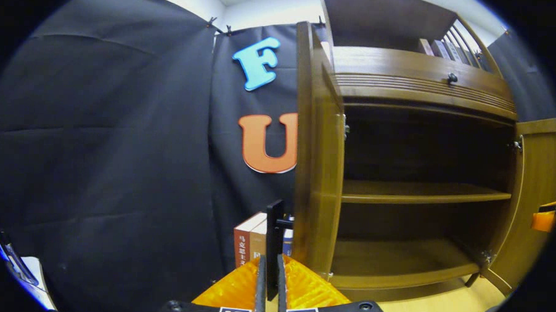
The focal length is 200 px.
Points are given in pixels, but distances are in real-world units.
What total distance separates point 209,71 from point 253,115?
338mm

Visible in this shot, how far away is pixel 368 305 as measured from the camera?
0.165ft

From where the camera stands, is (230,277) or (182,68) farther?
(182,68)

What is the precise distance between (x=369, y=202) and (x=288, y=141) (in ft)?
1.713

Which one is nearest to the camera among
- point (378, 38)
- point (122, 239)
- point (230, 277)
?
point (230, 277)

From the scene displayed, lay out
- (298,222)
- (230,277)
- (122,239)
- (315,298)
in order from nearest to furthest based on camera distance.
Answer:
1. (315,298)
2. (230,277)
3. (298,222)
4. (122,239)

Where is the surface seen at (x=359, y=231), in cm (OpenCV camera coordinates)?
(29.2, 30.1, 61.5)

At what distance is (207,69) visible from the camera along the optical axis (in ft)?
2.648

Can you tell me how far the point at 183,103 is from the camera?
28.15 inches

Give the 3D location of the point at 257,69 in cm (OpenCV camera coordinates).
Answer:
(-9.8, -47.0, 85.8)

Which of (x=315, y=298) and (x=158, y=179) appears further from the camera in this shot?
(x=158, y=179)

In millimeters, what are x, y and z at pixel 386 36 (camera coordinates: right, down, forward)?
(458, -598, 603)

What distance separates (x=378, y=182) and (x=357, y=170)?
0.103 m

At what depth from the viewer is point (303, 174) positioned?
0.135 m

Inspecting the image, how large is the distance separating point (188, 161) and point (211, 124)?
235 millimetres

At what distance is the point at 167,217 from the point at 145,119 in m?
0.425

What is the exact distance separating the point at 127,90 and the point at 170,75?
0.663 ft

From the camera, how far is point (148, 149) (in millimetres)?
591

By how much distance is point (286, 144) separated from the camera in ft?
2.687

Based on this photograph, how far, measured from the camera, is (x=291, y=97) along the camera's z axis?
2.685 feet

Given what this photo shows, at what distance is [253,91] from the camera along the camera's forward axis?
861 millimetres

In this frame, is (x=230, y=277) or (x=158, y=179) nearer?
(x=230, y=277)

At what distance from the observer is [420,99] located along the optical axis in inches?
11.47
